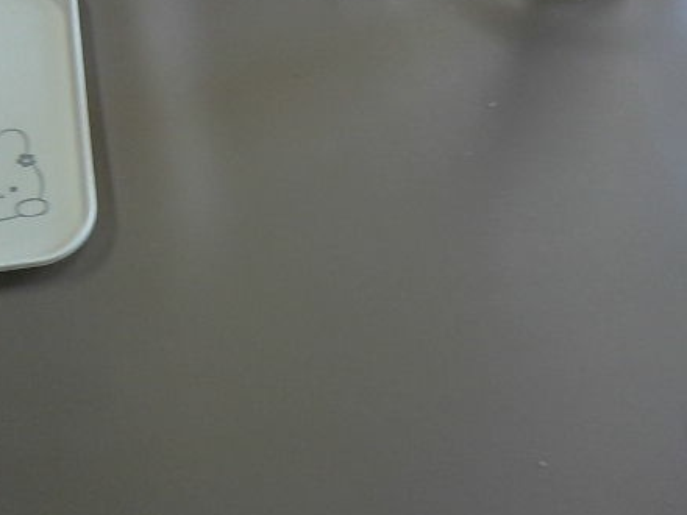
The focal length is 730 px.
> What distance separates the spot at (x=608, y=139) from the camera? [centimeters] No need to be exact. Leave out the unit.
49
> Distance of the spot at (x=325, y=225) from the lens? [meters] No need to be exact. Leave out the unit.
0.44
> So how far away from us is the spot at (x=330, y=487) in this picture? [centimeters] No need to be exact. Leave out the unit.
38
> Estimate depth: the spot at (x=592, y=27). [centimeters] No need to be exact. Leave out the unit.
53
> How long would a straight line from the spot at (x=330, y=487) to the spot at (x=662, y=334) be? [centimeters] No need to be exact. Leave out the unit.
22
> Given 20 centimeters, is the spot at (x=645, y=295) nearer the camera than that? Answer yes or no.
No.
